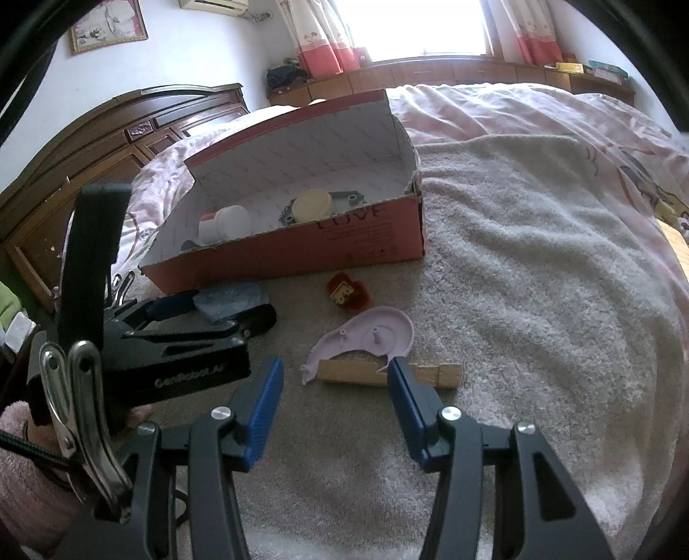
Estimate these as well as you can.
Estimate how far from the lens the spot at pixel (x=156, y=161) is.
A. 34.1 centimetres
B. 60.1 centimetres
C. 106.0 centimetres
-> B. 60.1 centimetres
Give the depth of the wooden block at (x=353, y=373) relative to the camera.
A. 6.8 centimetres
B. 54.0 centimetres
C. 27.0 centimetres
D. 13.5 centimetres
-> D. 13.5 centimetres
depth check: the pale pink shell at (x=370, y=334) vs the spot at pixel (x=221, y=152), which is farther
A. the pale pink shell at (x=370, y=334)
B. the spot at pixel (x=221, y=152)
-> B. the spot at pixel (x=221, y=152)
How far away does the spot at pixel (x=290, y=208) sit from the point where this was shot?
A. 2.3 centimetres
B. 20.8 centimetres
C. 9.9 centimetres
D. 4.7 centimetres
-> B. 20.8 centimetres
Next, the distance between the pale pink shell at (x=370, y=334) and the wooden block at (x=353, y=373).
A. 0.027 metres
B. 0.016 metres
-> A. 0.027 metres
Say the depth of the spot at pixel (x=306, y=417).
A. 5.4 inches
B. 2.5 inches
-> A. 5.4 inches
